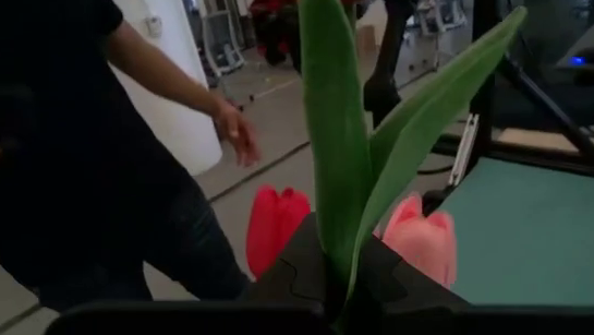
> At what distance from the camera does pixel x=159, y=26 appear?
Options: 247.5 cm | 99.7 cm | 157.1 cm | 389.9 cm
247.5 cm
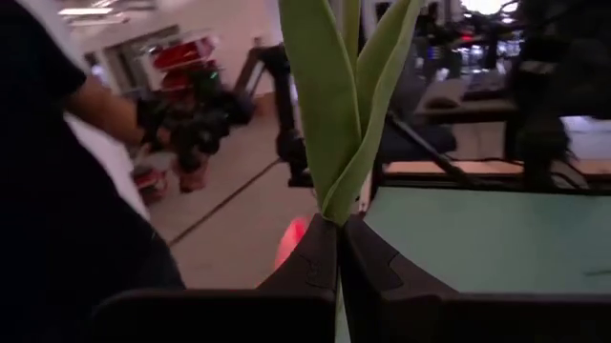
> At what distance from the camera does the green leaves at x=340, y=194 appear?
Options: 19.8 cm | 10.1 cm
10.1 cm
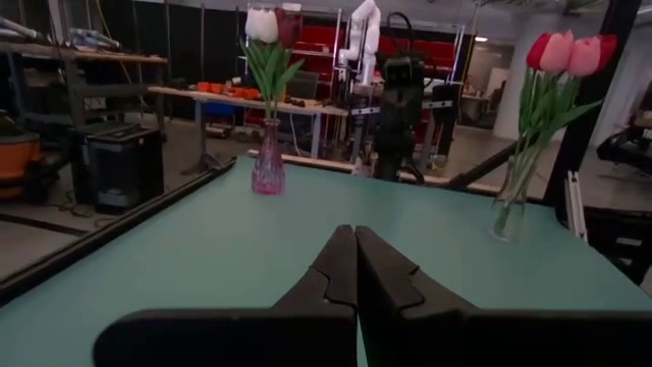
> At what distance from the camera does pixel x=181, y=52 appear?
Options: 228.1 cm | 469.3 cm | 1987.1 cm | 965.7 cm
469.3 cm
